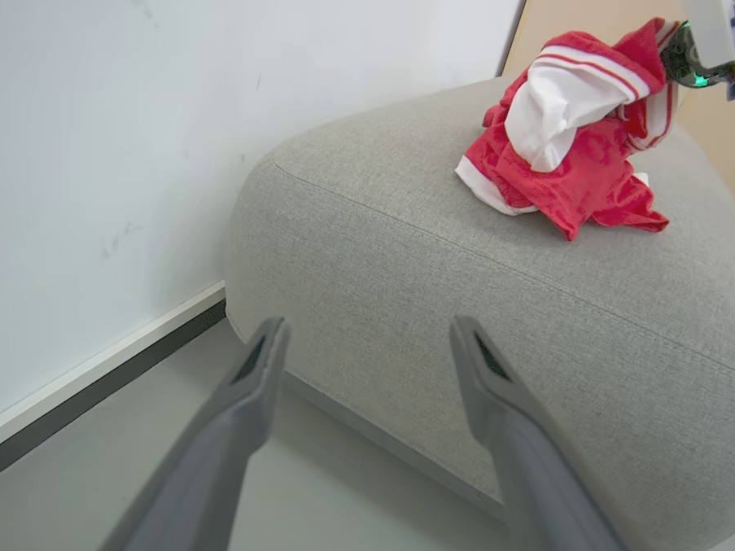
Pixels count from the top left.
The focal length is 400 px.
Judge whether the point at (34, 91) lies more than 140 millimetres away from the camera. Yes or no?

Yes

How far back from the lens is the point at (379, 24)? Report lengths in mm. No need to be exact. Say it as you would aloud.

Seven hundred one millimetres

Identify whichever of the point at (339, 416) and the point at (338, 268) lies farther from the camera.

The point at (339, 416)

